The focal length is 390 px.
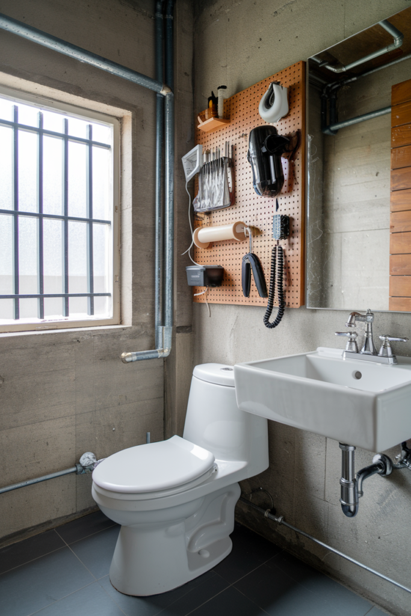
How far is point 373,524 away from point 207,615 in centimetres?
68

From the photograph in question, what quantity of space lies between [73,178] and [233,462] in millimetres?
1604

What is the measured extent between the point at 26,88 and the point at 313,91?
1.28 m

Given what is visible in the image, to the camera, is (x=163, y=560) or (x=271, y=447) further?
(x=271, y=447)

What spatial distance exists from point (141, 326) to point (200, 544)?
1.08m

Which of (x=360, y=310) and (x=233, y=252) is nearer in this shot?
(x=360, y=310)

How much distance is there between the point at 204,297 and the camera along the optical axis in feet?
7.00

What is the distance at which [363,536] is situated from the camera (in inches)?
57.8

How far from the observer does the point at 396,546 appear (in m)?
1.37

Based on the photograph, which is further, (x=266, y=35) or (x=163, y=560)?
(x=266, y=35)

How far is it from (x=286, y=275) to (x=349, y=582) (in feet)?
4.05

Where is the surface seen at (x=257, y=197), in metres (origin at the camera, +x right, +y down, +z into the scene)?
(0.24, -0.52, 1.82)

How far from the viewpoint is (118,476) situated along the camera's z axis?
4.66 feet

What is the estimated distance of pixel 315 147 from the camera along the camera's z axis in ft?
5.24

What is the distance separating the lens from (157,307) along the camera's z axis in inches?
85.3

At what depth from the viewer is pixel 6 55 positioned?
1670 millimetres

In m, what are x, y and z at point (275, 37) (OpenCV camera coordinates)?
(0.31, -1.21, 1.75)

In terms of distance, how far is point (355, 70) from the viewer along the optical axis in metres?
1.47

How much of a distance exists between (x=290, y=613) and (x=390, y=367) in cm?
95

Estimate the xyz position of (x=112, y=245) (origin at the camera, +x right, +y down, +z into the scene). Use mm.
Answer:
(-507, -344, 2139)

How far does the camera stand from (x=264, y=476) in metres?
1.86
